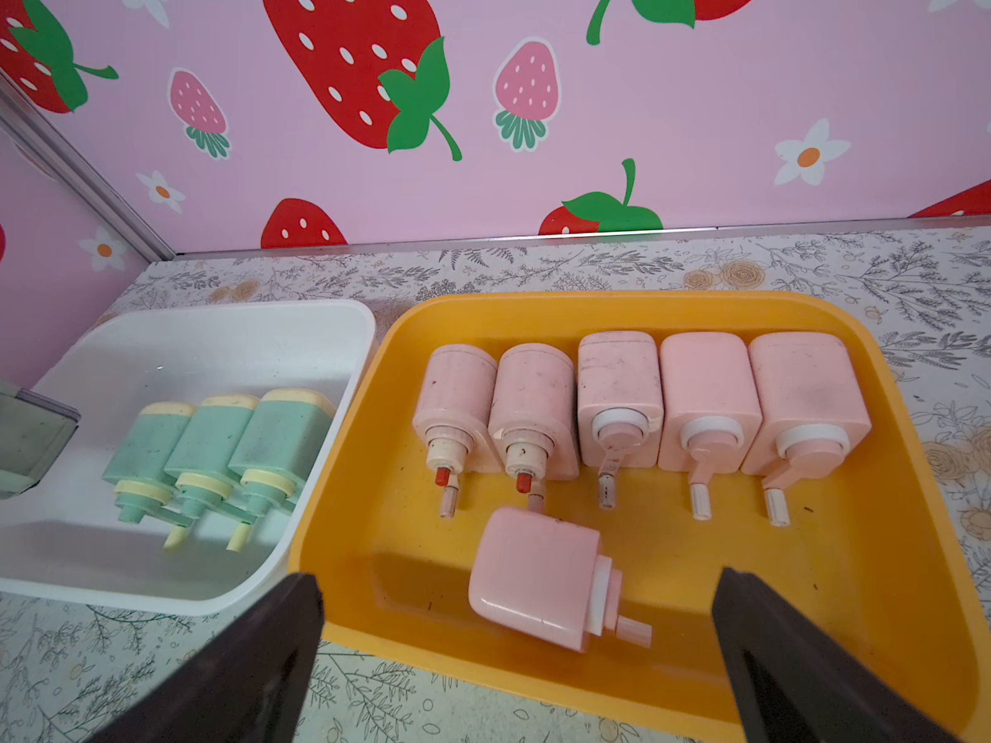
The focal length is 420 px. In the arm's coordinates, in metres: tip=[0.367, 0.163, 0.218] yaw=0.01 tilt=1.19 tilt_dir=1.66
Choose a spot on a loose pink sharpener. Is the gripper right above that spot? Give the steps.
Loose pink sharpener: at (539, 565)
Where the gripper would land: (570, 679)
Error right in the picture ≈ -0.012 m
Error up in the picture ≈ 0.045 m
Picture right, in the arm's axes = (cos(yaw), sin(yaw)) = (cos(0.01), sin(0.01)) = (1.000, 0.010)
Picture up, in the arm's axes = (-sin(yaw), cos(yaw)) = (-0.010, 1.000)
Move = error right × picture right + error up × picture up = -0.012 × (1.000, 0.010) + 0.045 × (-0.010, 1.000) = (-0.012, 0.045) m
Target = tip + move = (0.367, 0.163) + (-0.012, 0.045) = (0.355, 0.208) m
Distance to move = √((-0.012)² + 0.045²) = 0.047 m
Lined up (within 0.02 m)? 0.047 ≥ 0.02, so no
